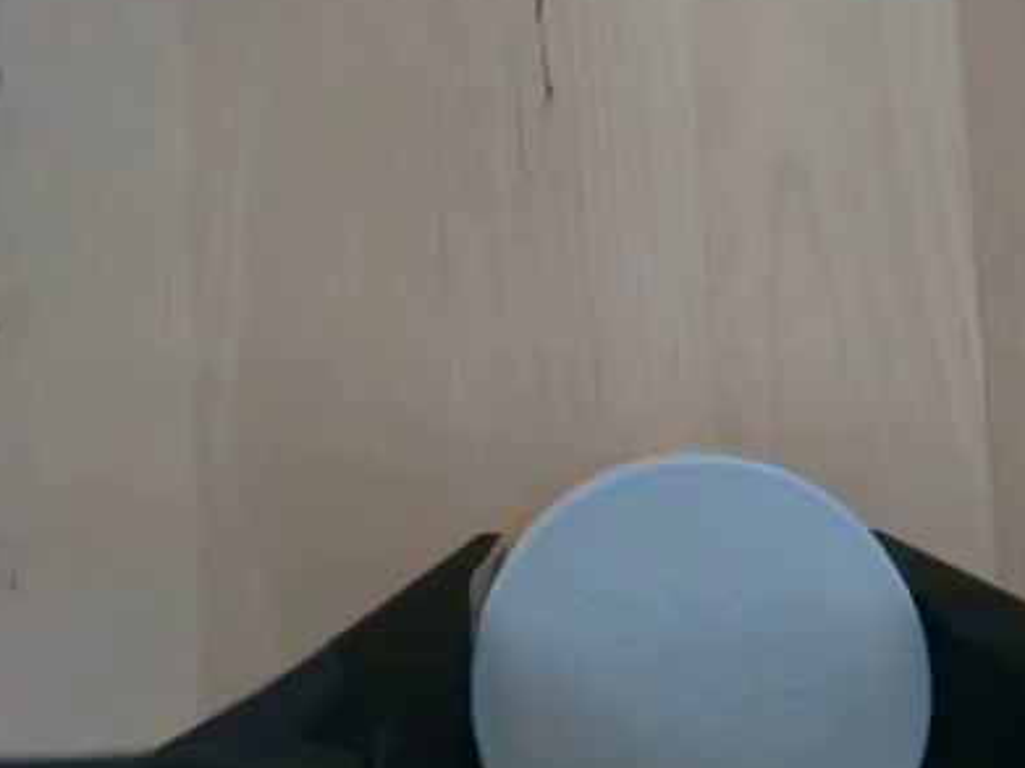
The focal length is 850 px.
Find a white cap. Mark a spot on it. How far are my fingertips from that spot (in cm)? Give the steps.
Where the fingertips would meet: pixel (693, 573), depth ≈ 10.9 cm
White cap: pixel (701, 680), depth ≈ 7.9 cm
Forward = object depth − fingertip depth = 7.9 − 10.9 = -3.0 cm
Right of the fingertips ≈ -0.2 cm
Down from the fingertips ≈ 0.5 cm
Straight-line distance = √(forward² + right² + down²) = √((-3.0)² + (-0.2)² + 0.5²) = 3.0 cm
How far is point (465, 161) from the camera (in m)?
0.154
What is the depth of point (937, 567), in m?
0.093
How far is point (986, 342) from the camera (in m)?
0.147
